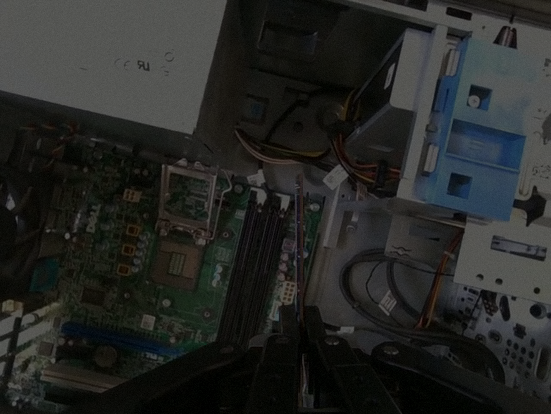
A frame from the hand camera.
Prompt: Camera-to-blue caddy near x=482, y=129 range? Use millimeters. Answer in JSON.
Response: {"answer_mm": 164}

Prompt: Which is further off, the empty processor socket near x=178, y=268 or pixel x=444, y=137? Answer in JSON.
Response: {"answer": "empty processor socket near x=178, y=268"}

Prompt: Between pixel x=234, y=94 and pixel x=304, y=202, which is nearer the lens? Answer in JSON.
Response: {"answer": "pixel x=234, y=94"}

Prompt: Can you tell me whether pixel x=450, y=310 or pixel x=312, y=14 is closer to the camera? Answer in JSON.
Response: {"answer": "pixel x=312, y=14"}

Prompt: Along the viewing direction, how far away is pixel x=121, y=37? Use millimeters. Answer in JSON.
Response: {"answer_mm": 169}

